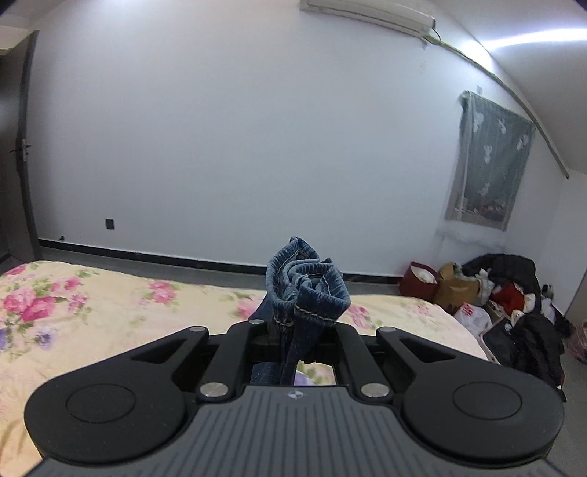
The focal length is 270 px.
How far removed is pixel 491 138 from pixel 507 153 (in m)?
0.26

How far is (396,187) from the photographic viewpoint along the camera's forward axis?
177.2cm

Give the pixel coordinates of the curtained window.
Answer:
(492, 161)

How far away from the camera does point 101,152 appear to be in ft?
4.91

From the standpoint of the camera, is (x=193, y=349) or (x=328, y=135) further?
(x=328, y=135)

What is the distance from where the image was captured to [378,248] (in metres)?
1.96

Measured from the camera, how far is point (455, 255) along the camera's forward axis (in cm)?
206.3

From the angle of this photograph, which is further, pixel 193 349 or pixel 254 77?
pixel 254 77

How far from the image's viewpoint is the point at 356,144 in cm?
163.2

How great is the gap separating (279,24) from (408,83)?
0.92 meters

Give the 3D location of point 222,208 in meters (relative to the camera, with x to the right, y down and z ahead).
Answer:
(-0.474, -0.238, 1.741)

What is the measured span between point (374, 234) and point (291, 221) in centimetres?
60.1

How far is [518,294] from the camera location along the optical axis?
1.53m

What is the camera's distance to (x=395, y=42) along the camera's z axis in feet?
4.42

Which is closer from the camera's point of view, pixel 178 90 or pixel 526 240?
pixel 178 90

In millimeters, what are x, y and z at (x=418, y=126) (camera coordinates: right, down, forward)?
(832, -806, 1599)

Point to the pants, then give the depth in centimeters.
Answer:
(306, 294), 9.2 centimeters

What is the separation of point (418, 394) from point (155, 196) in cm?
193.0

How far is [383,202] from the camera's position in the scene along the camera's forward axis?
1.81 meters
